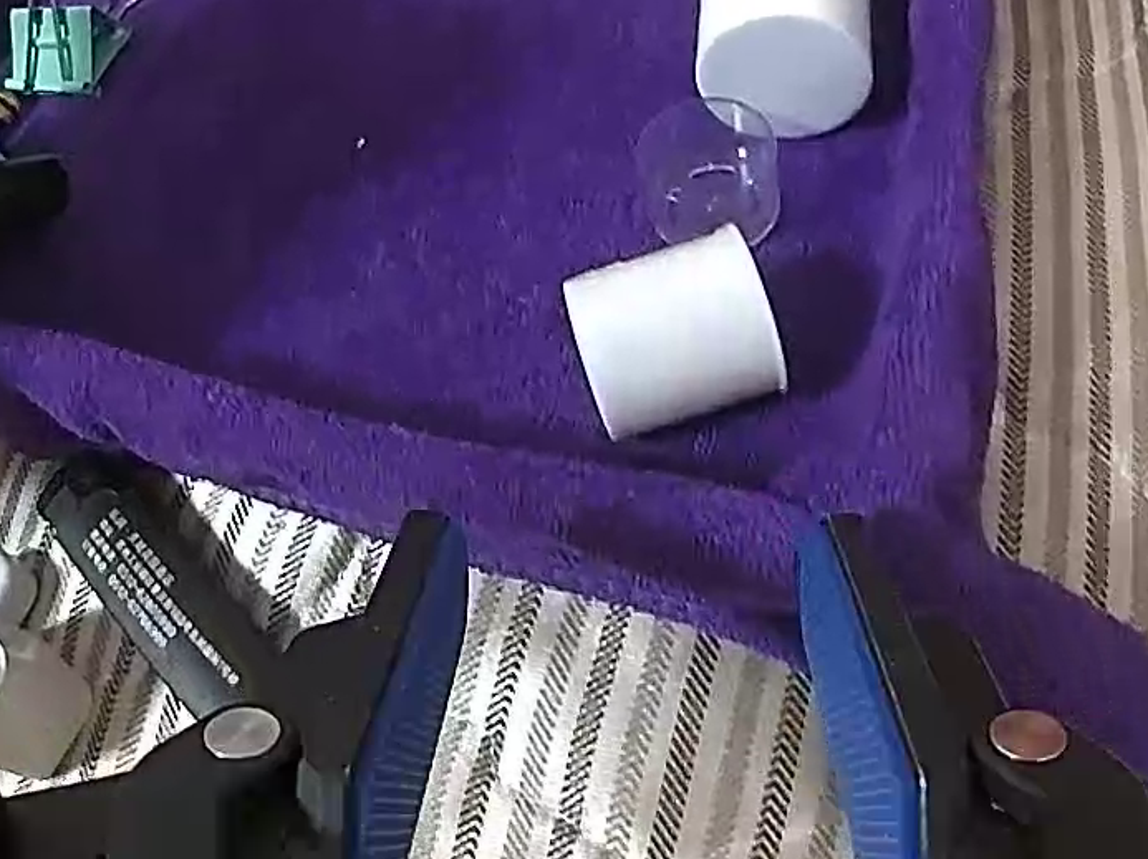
Seen in the photo, is the white cylinder positioned left or right of the black label tag?
Right.
Is the white cylinder too wide for a parallel gripper with a 5 cm stroke? True or false?
False.
The white cylinder doesn't move. Which direction in the frame, up or down, does the black label tag have to travel to reach it?
Up.
